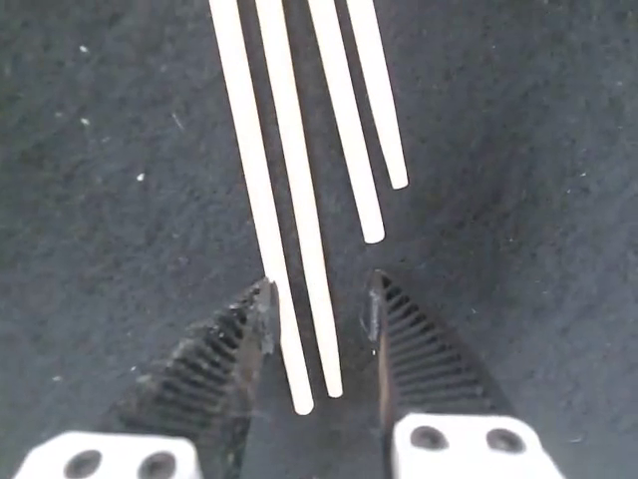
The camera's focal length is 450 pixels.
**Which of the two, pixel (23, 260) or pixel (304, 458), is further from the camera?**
pixel (304, 458)

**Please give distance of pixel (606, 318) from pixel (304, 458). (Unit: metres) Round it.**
0.12 m

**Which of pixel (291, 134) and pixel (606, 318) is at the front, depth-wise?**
pixel (291, 134)

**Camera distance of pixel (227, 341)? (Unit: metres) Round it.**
0.10 m

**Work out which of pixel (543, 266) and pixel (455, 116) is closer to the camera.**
pixel (455, 116)

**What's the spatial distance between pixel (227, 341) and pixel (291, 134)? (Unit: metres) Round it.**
0.05 m

